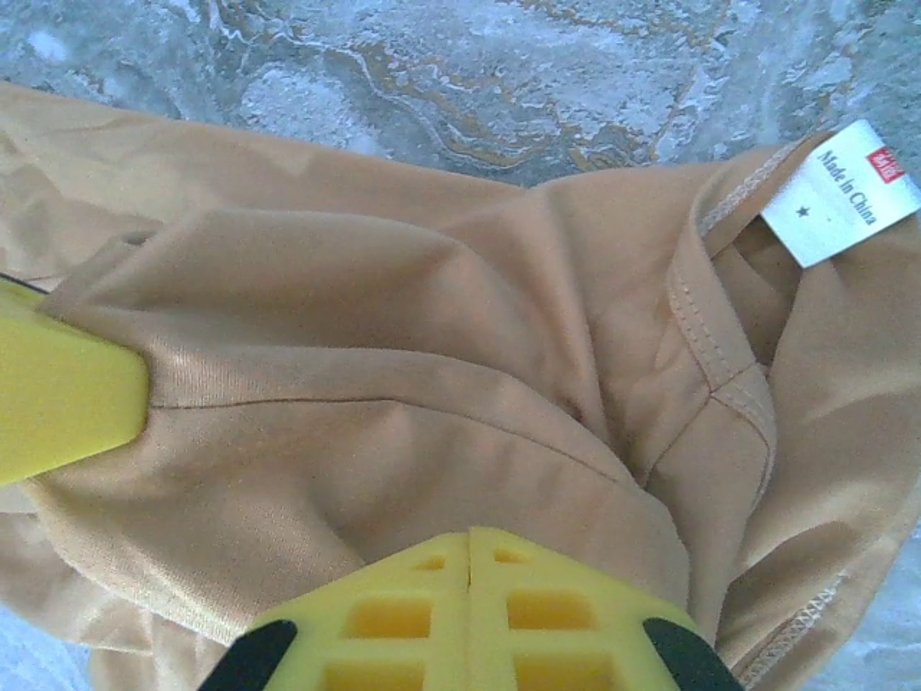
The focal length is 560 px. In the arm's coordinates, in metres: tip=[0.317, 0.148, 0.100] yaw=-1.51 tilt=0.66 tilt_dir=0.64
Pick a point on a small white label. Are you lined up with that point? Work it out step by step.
Small white label: pixel (849, 190)
Spot straight below the gripper: (520, 523)
Offset right in the image ≈ 0.073 m
Offset up in the image ≈ 0.075 m
Image right, in the arm's axes = (cos(yaw), sin(yaw)) = (cos(-1.51), sin(-1.51)) = (0.061, -0.998)
Image up, in the arm's axes = (-sin(yaw), cos(yaw)) = (0.998, 0.061)
Move = offset right × image right + offset up × image up = 0.073 × (0.061, -0.998) + 0.075 × (0.998, 0.061) = (0.079, -0.068) m
Goal = tip + move = (0.317, 0.148) + (0.079, -0.068) = (0.396, 0.080) m
Length of the move = √(0.079² + (-0.068)²) = 0.104 m
Lined up (within 0.02 m)? 0.104 ≥ 0.02, so no
